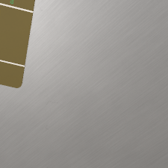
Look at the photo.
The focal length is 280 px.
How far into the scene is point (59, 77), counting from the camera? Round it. 0.16 meters
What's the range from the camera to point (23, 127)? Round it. 0.17 meters
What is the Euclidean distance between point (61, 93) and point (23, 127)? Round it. 0.03 meters
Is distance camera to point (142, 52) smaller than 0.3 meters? yes
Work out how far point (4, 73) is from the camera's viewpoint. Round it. 0.16 meters
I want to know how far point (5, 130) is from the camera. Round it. 0.17 meters
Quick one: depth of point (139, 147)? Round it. 0.18 meters
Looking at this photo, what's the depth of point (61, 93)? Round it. 0.17 meters
